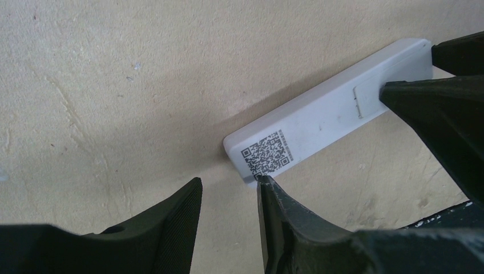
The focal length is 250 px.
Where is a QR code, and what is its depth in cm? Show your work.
Location: (267, 155)
Edge pixels: (248, 165), (287, 145)
Size in pixels = √((287 − 248)² + (165 − 145)²) = 44 px
Physical size ≈ 2.8 cm
Depth = focal length × physical size ÷ size in pixels = 250 × 2.8 ÷ 44 = 15.9 cm
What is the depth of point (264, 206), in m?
0.121
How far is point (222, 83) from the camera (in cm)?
15.1
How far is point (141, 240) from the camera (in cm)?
5.9
